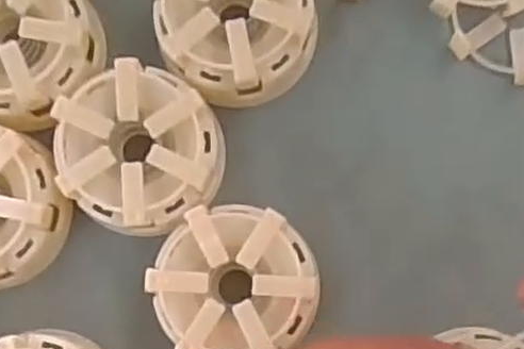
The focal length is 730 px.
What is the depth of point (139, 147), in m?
0.280
